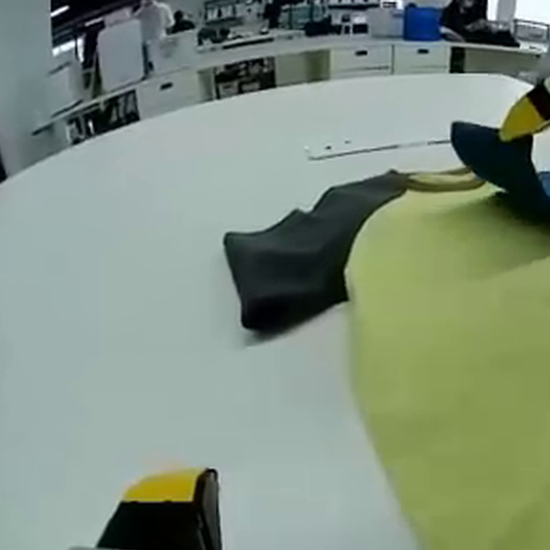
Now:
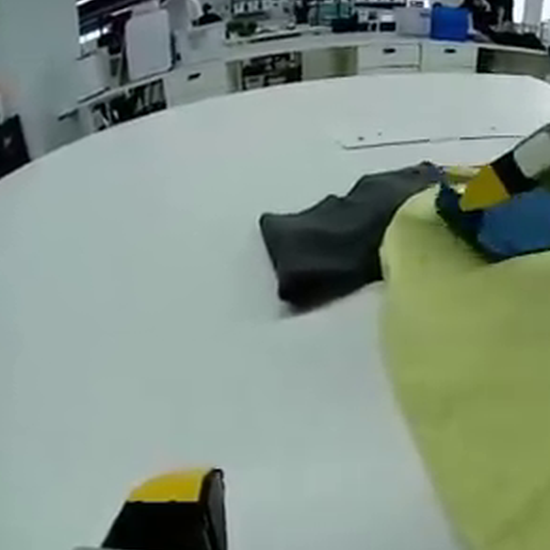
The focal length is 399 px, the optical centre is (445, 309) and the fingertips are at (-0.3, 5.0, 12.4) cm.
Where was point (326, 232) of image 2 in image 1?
[289, 253]
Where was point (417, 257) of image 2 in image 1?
[385, 272]
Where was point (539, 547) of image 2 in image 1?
out of view
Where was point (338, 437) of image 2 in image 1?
[306, 470]
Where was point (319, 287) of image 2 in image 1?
[283, 312]
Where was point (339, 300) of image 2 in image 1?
[305, 324]
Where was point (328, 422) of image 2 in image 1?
[296, 454]
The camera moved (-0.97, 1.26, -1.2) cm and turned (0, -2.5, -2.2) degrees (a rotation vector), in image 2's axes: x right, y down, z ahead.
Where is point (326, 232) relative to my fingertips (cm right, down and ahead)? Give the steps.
In image 1: (289, 253)
Lens distortion: too large to triangulate
Depth by eye ~ 32.0 cm
Right of the camera ~ -10.0 cm
Down from the camera ~ -6.5 cm
Offset = (right, down, depth) - fingertips = (-10.0, -6.5, 32.0) - (-0.3, 5.0, 12.4) = (-9.7, -11.5, 19.6) cm
If I closed now, would that point be between the fingertips? no
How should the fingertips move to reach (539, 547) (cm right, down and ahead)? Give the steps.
In image 1: out of view, so can't triangulate
Depth by eye ~ 16.9 cm
Right of the camera ~ 4.7 cm
Down from the camera ~ 11.8 cm
Offset = (right, down, depth) - fingertips = (4.7, 11.8, 16.9) - (-0.3, 5.0, 12.4) = (5.0, 6.8, 4.5) cm
If I closed now, would that point be between the fingertips? no
